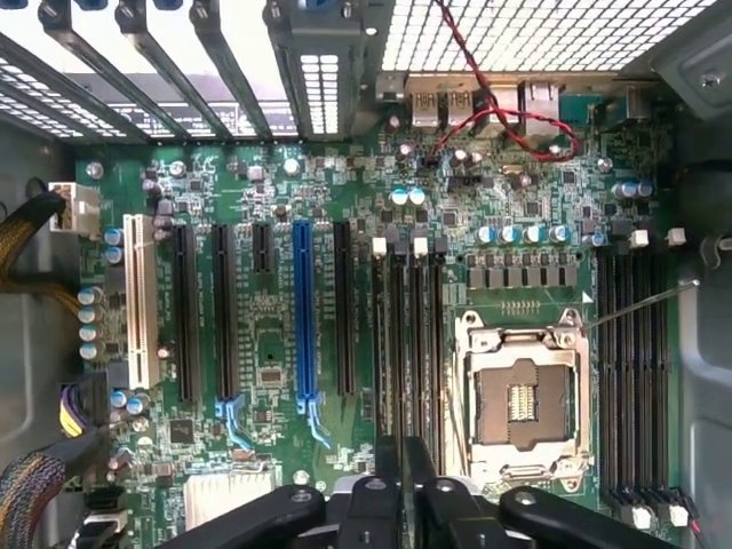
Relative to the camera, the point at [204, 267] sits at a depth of 23 centimeters.
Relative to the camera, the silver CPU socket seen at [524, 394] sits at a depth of 24 centimeters.
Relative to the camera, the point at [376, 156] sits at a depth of 24 centimeters.
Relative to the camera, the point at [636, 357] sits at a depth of 24 centimeters.
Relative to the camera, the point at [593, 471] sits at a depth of 25 centimeters.
